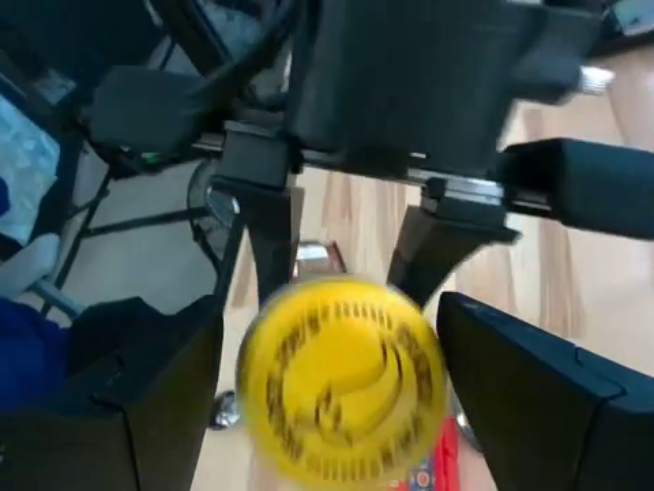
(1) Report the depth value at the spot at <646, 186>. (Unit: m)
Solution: Close to 0.136 m.
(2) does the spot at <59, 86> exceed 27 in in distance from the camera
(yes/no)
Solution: No.
